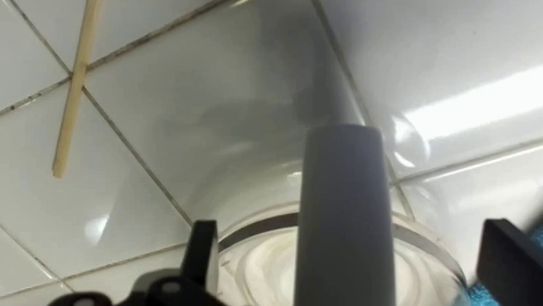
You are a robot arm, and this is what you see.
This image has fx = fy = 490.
What depth does the camera see the wooden stick at (85, 33) at? Tell me briefly. 20.8cm from the camera.
depth from camera for the point at (23, 57)
Answer in a sentence. I'd say 21.8cm.
ok so the point at (357, 279) and the point at (232, 115), which one is further away from the camera in this shot
Answer in a sentence. The point at (232, 115) sits farther back.
